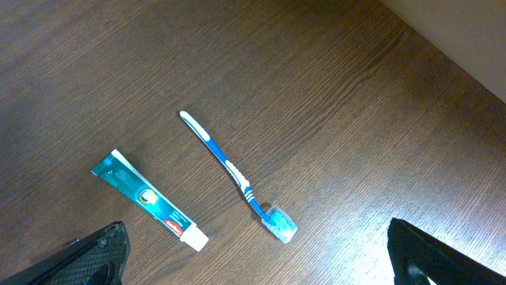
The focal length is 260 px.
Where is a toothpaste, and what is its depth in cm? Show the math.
Position in the image: (115, 169)
Endpoints: (103, 160), (199, 250)
Size in the image = sqrt((199 - 103)**2 + (250 - 160)**2) = 132 px
Actual size ~ 14.4 cm
Depth = focal length * actual size / size in the image = 260 * 14.4 / 132 = 28.4 cm
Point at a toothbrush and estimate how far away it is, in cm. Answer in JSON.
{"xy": [277, 220], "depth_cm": 27.1}
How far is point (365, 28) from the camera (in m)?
0.359
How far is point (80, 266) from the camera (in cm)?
7.0
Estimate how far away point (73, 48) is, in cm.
32.4
